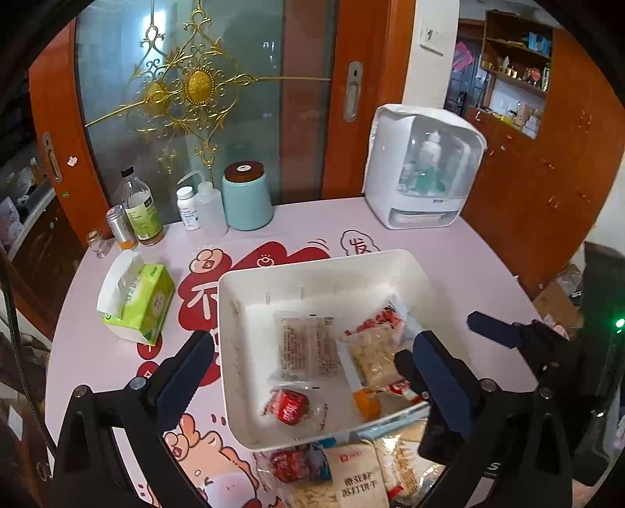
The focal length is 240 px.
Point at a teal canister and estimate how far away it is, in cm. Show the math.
Pixel: (248, 207)
Endpoints: (223, 200), (268, 191)
Size in the image = sqrt((268 - 223)^2 + (200 - 191)^2) = 46 px
Real size ≈ 9.8 cm
Distance from the camera = focal length * real size / size in the image = 240 * 9.8 / 46 = 51.1 cm
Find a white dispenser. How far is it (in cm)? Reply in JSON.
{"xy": [424, 159], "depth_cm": 46.3}
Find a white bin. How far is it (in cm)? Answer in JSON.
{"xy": [350, 288], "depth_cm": 42.9}
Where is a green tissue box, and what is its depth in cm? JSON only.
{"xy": [148, 299], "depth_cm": 31.8}
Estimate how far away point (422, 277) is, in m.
0.360
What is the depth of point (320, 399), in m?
0.285
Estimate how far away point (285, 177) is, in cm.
61.6
